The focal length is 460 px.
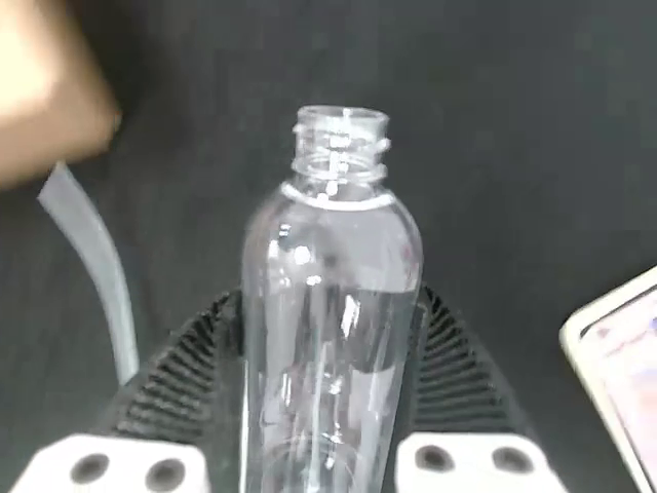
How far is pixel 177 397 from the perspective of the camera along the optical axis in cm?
9.2

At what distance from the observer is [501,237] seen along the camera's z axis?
197 millimetres

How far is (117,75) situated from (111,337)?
0.102 metres

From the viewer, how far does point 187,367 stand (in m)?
0.100

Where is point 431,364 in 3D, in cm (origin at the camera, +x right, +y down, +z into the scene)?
(2.3, 2.7, 10.1)

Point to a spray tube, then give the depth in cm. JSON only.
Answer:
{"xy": [92, 258], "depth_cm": 18.1}

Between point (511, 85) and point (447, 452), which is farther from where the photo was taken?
point (511, 85)

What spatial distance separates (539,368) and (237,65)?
6.94 inches

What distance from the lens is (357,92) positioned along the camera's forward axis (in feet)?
0.634

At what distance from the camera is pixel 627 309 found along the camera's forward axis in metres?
0.196

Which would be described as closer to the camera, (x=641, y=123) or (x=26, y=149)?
(x=26, y=149)

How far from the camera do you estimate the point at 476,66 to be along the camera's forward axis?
0.199 meters

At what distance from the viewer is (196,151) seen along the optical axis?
0.610 ft

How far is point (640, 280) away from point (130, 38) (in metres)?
0.232

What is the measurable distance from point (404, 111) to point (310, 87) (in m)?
0.040

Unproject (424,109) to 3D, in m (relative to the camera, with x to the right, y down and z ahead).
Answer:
(0.042, -0.055, 0.195)

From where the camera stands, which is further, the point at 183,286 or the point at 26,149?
the point at 183,286

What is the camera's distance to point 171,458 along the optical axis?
0.076 m

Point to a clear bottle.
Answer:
(335, 277)
